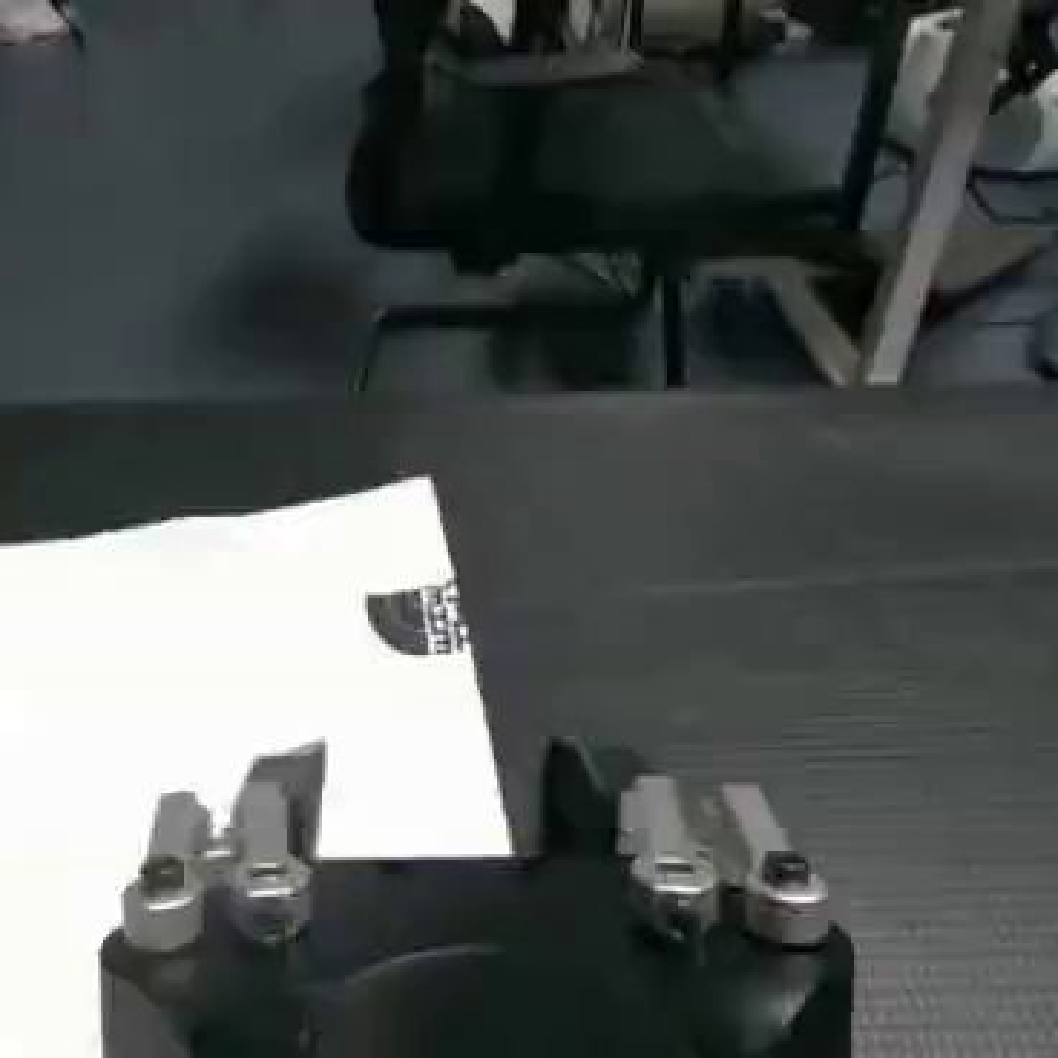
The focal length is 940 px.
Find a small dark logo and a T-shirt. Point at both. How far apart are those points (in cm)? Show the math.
Small dark logo: at (418, 619), depth: about 26.4 cm
T-shirt: at (104, 688), depth: about 25.4 cm
Gap in the image plane: about 8.7 cm
Depth gap = 26.4 - 25.4 = 1.0 cm
Distance = sqrt(gap in the image plane^2 + depth gap^2) = sqrt(8.7^2 + 1.0^2) = 8.8 cm
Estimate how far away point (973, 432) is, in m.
0.30
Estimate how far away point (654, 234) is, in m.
1.28
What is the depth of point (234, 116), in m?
3.01
